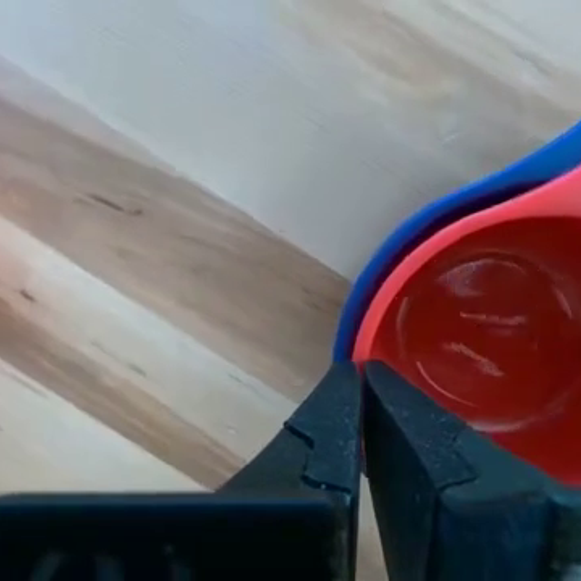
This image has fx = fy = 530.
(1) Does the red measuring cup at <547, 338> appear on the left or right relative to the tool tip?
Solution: Pretty sure it's right.
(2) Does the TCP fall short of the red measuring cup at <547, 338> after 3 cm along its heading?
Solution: yes
